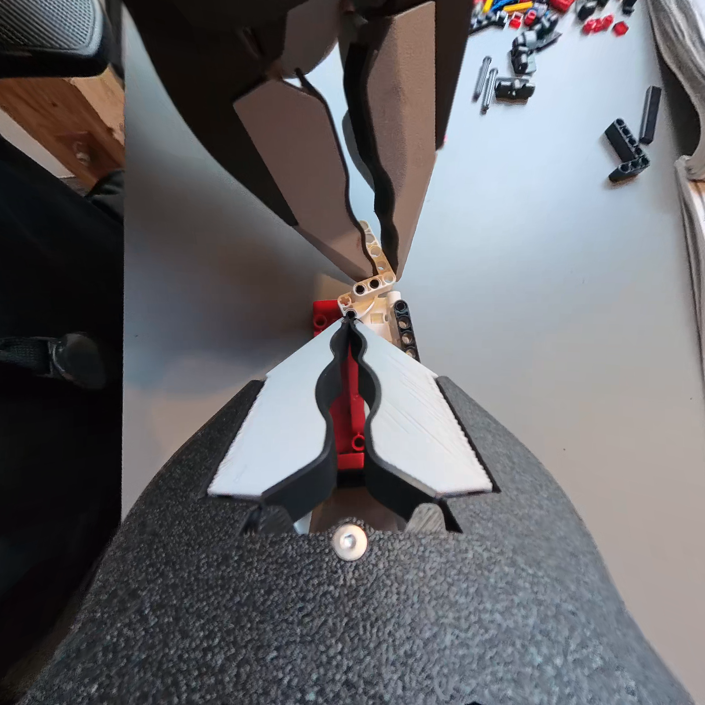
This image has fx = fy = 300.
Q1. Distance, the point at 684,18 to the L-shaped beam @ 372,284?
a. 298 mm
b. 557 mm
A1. a

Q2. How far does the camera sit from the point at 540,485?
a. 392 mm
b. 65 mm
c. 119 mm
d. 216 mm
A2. b

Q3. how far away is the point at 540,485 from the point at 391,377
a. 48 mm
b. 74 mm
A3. a

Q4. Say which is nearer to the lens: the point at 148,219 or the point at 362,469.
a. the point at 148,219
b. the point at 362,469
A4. b

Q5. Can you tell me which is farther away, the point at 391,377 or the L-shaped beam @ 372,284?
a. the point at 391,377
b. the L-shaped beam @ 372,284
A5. b

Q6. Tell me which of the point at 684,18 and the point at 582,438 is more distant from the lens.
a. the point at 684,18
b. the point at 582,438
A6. a

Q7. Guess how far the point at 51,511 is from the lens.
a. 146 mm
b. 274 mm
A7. a

